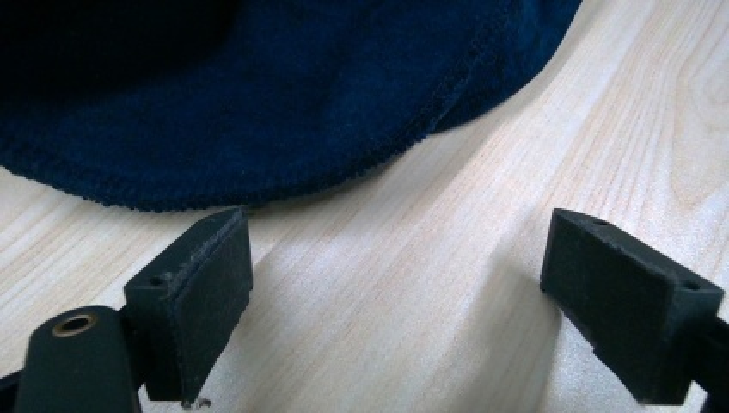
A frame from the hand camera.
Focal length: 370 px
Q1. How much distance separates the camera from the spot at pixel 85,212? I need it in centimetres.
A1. I'd say 11 cm.

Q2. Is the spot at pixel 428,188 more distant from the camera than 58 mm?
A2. Yes.

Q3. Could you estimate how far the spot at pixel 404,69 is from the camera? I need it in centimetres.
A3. Close to 12 cm.

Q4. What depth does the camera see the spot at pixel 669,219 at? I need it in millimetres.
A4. 114 mm, roughly.

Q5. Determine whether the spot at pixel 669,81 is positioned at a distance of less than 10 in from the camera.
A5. Yes.

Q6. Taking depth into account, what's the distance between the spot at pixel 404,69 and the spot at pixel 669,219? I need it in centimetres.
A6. Close to 9 cm.

